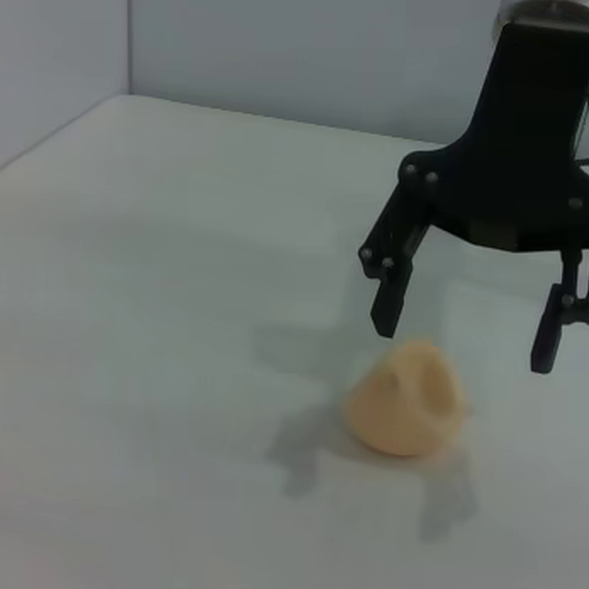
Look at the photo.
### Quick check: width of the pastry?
5.9 cm

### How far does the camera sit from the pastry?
49.8 cm

